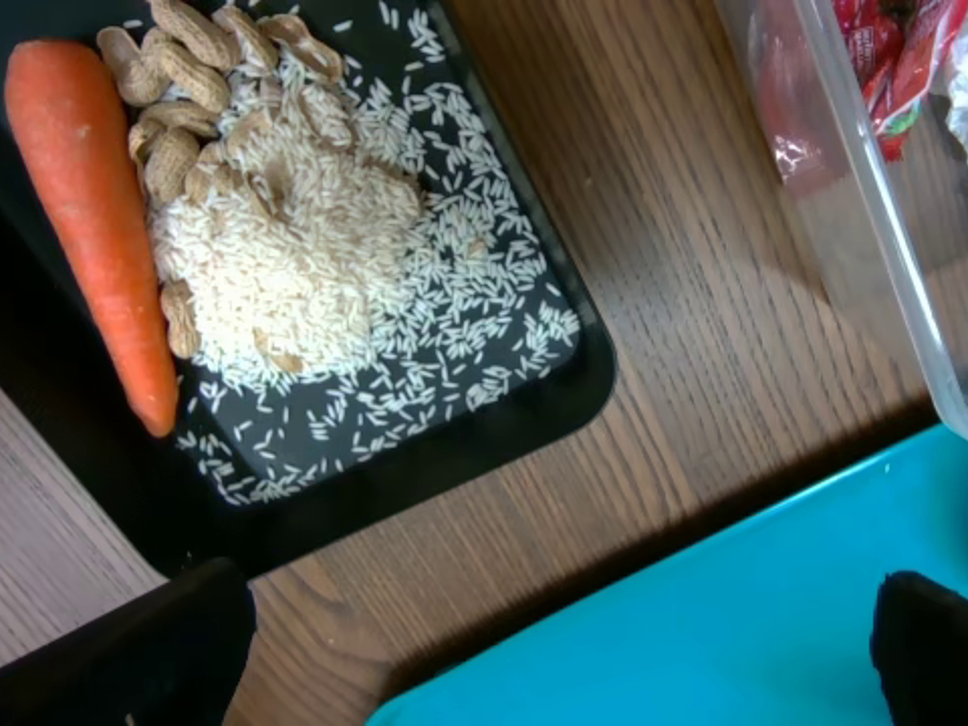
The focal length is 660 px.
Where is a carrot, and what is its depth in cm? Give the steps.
Position in the image: (67, 119)
Edge pixels: (41, 42), (171, 430)
Size in the image = sqrt((171 - 41)**2 + (430 - 42)**2) = 409 px
Real size ~ 13.4 cm
Distance from the camera = focal length * real size / size in the image = 660 * 13.4 / 409 = 21.6 cm
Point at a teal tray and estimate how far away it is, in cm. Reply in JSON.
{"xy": [720, 642], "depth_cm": 30.4}
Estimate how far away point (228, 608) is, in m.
0.089
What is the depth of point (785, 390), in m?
0.268
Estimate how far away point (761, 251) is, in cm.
25.0
